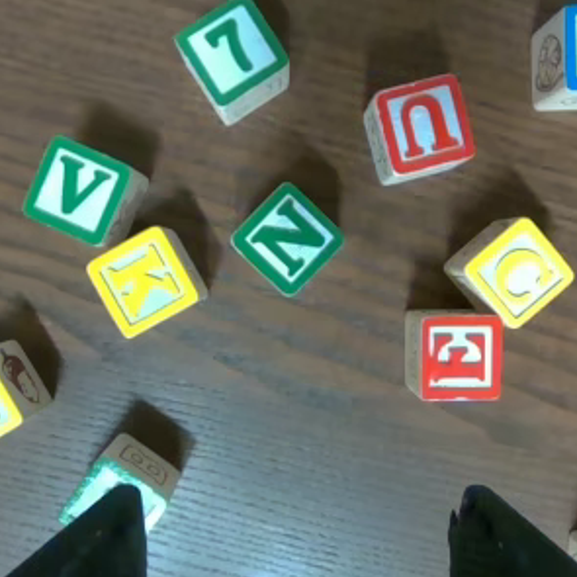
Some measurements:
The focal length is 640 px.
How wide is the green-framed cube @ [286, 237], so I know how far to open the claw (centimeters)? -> 3.0
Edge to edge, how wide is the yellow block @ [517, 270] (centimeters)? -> 3.1
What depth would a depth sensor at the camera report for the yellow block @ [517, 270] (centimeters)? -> 22.3
